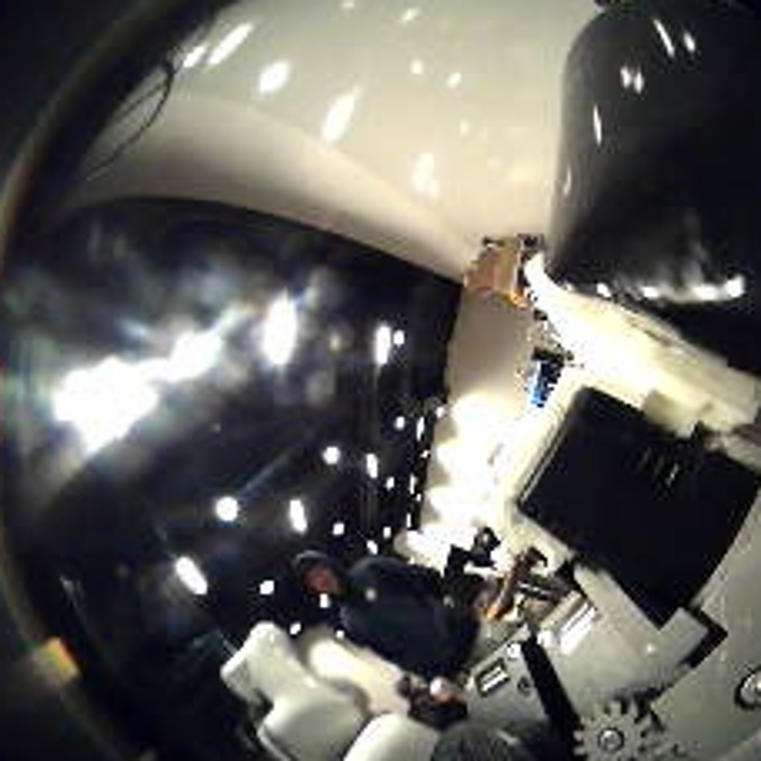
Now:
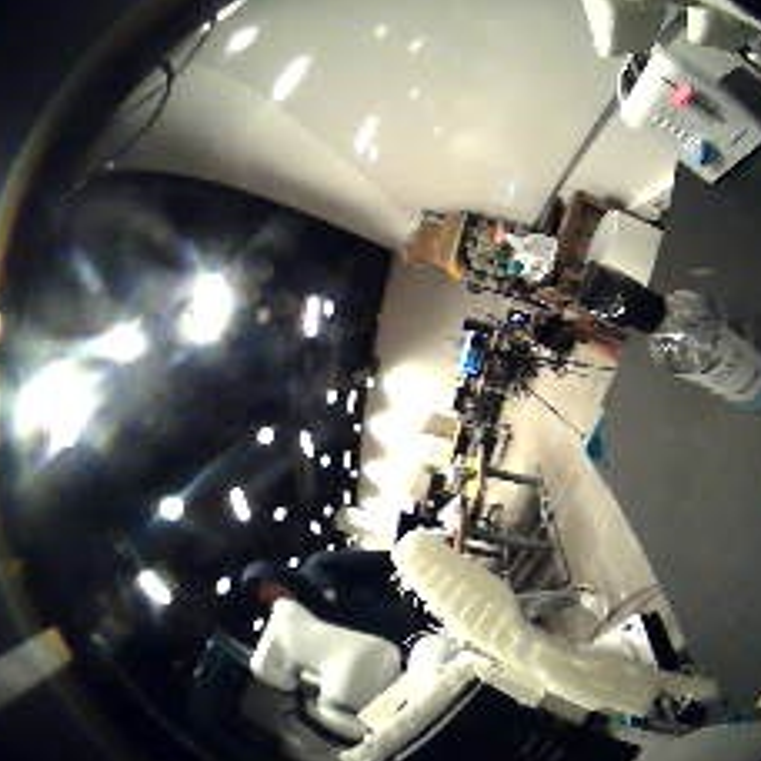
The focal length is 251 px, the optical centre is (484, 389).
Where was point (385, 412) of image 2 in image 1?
[453, 440]
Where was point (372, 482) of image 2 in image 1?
[435, 508]
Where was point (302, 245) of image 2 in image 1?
[373, 278]
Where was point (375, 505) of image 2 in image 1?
[436, 531]
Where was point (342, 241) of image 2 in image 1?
[411, 275]
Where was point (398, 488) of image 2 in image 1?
[461, 517]
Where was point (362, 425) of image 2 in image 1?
[429, 452]
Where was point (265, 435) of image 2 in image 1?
[331, 453]
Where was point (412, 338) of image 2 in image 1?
[483, 368]
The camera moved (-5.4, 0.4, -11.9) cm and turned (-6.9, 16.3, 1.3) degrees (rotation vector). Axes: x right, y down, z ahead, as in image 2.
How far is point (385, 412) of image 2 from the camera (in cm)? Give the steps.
In image 1: (453, 440)
Lens distortion: small
Corrected for the turn = (453, 440) rotated by (6.9, -16.3, -1.3) degrees = (378, 413)
Shift in x = 378 − 385 = -7 px, too small to triangulate
Depth by eye ≈ 646.7 cm
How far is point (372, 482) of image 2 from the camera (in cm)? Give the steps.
In image 1: (435, 508)
Lens distortion: too large to triangulate
Depth by eye ≈ 689.2 cm
